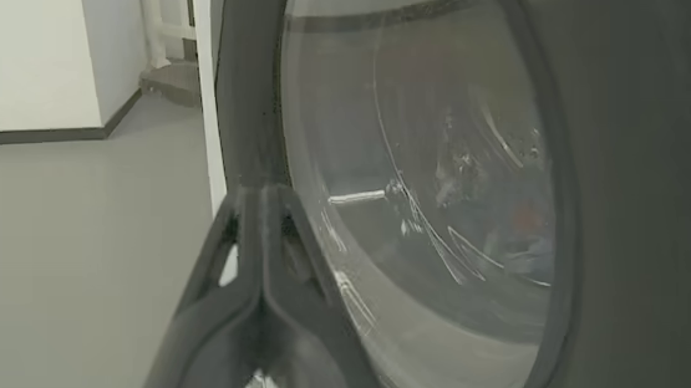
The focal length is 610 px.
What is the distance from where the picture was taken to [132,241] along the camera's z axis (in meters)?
1.112

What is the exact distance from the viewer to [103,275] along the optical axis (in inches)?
39.85

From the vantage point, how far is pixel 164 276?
1021mm

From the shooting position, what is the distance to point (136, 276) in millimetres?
1016

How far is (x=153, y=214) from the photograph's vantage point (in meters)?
1.209

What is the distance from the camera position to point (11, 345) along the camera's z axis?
0.855 m

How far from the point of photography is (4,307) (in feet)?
3.052
